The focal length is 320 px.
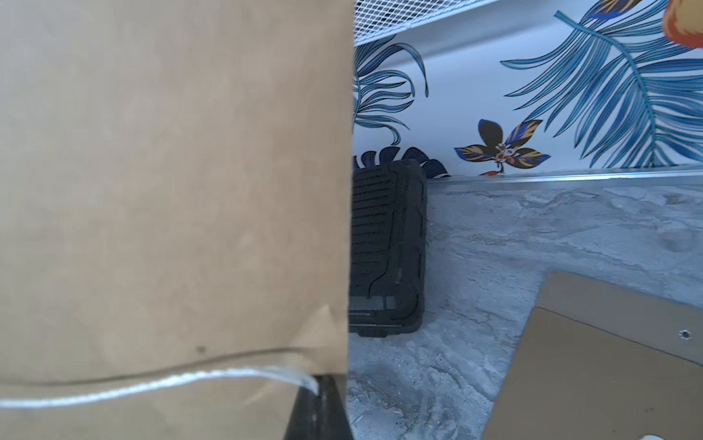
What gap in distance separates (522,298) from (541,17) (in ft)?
1.074

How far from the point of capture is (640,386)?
343mm

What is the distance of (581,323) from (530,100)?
29.2cm

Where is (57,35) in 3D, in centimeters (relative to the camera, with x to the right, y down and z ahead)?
(-6.0, -3.5, 6.0)

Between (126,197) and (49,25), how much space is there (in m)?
0.035

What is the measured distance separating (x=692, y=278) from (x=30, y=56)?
1.816ft

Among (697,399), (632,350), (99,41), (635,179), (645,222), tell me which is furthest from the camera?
(635,179)

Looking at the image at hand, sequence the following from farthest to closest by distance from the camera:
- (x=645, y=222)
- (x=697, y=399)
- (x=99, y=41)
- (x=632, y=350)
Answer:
(x=645, y=222)
(x=632, y=350)
(x=697, y=399)
(x=99, y=41)

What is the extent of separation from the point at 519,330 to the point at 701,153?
34.5 centimetres

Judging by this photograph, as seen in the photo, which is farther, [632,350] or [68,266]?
[632,350]

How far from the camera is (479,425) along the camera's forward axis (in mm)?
361

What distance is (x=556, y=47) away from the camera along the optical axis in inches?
17.30

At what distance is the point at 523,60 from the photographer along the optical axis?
46.3 cm

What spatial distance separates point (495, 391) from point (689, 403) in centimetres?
15.5

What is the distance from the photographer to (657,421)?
324mm

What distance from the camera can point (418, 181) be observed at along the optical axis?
1.789 ft

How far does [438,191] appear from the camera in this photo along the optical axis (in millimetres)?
616

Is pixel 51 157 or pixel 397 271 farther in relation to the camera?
pixel 397 271

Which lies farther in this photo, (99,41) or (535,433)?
(535,433)

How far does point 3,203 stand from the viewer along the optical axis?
68 mm

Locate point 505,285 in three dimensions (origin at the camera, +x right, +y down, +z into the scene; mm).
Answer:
(202, 80, 454)

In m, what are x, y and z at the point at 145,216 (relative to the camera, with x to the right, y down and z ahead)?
(-0.051, -0.001, 0.075)

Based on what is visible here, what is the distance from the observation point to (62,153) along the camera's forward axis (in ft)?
0.221
